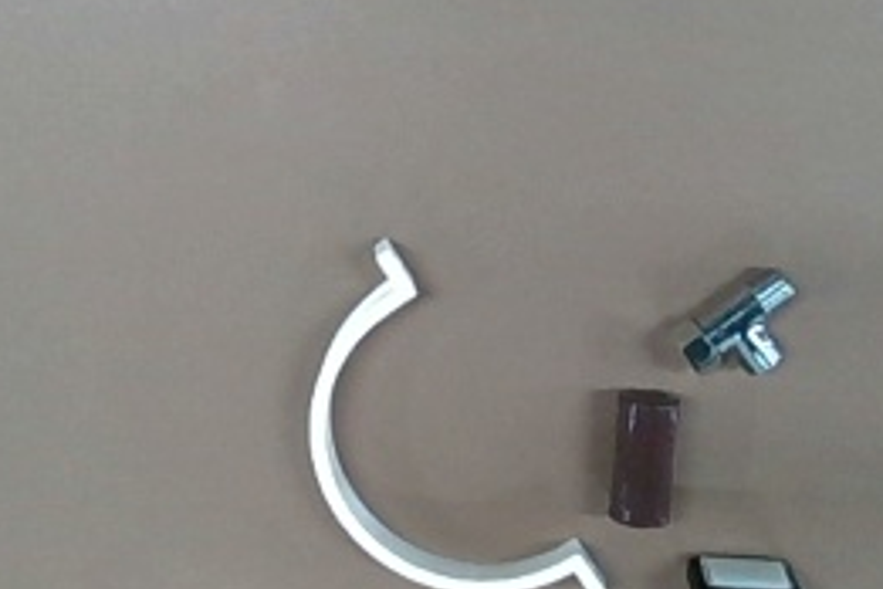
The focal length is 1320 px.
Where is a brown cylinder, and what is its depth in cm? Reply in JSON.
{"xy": [641, 502], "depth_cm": 61.7}
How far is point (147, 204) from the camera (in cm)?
62.6
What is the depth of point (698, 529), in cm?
64.4
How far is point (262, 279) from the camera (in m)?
0.63
